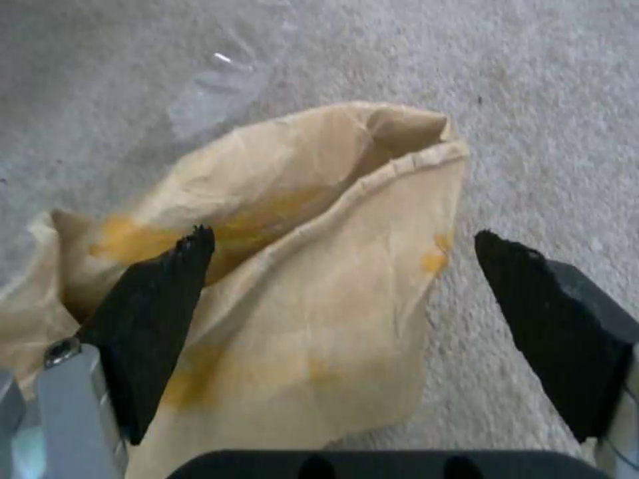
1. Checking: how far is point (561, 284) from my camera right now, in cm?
approx. 8.6 cm
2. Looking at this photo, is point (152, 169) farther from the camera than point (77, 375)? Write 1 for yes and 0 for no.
1
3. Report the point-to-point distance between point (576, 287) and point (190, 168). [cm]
approx. 13.1 cm
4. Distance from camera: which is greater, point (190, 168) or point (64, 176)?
point (64, 176)
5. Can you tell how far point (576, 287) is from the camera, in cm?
approx. 8.6 cm
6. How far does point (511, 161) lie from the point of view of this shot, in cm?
approx. 22.8 cm
